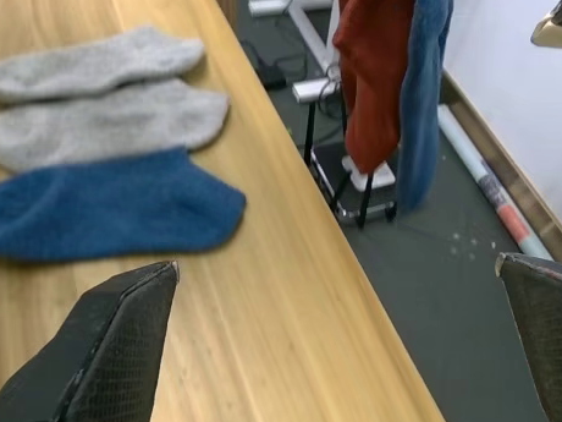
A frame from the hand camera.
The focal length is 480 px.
point (x=204, y=214) distance to camera (cm) ... 37.2
camera depth of point (x=93, y=357) (cm) ... 6.4
farther one between point (x=127, y=157) and point (x=178, y=378) ... point (x=127, y=157)
point (x=126, y=387) distance from viewpoint (cm) ... 7.3
